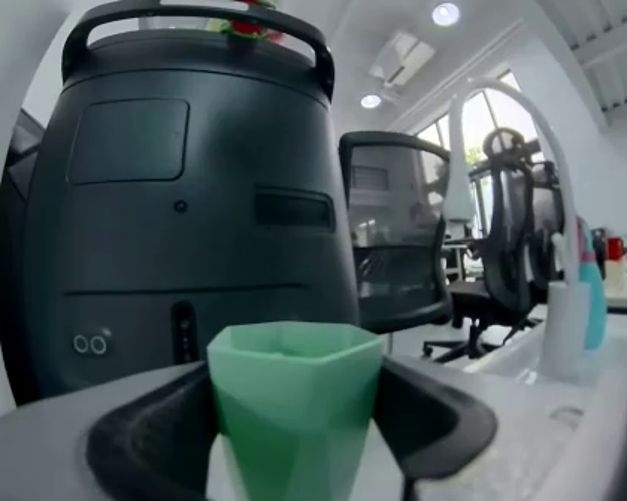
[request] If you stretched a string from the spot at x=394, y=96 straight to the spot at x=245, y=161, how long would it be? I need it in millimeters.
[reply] approx. 7396 mm
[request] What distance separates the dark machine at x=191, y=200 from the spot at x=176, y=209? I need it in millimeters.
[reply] approx. 21 mm
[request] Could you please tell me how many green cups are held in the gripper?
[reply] Just one
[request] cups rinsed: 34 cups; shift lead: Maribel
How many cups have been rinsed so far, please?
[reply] So far, 34 cups have been rinsed.
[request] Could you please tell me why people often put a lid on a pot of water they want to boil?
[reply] A lid traps heat and steam, so the water boils faster.
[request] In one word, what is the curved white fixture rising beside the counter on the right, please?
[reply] Faucet
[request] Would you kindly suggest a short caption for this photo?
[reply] Gripper at work in a bright office
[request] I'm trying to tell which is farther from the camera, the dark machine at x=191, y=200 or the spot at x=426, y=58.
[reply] the spot at x=426, y=58
